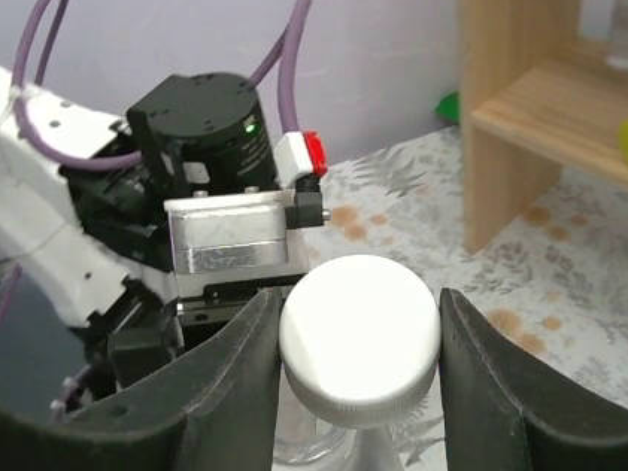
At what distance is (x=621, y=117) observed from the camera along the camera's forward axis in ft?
1.75

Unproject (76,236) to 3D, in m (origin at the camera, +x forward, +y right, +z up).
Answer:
(0.561, -0.217, 0.000)

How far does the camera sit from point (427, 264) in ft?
2.41

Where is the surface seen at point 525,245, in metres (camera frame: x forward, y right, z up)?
(0.724, 0.269, -0.012)

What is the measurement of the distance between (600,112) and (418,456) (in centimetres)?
37.9

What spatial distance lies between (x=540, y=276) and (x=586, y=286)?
0.05 metres

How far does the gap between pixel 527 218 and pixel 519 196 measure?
0.125 feet

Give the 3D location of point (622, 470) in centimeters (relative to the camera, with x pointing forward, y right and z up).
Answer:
(4.4, 2.4, -1.9)

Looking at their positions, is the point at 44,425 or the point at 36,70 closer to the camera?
the point at 44,425

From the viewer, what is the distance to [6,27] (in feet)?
2.30

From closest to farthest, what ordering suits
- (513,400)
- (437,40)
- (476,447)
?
(513,400)
(476,447)
(437,40)

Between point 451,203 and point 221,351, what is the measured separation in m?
0.73

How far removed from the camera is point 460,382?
11.5 cm

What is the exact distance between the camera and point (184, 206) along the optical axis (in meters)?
0.23

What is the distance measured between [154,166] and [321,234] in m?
0.51

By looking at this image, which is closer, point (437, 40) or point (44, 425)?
point (44, 425)

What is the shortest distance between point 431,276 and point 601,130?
274 millimetres

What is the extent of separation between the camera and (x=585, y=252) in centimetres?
69.6

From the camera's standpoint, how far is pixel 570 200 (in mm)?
763

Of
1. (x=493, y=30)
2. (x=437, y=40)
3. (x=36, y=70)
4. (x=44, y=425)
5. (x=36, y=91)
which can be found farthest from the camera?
(x=437, y=40)

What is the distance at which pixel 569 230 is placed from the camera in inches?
28.62

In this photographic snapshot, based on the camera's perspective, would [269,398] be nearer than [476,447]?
No

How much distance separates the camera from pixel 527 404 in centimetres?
7.5
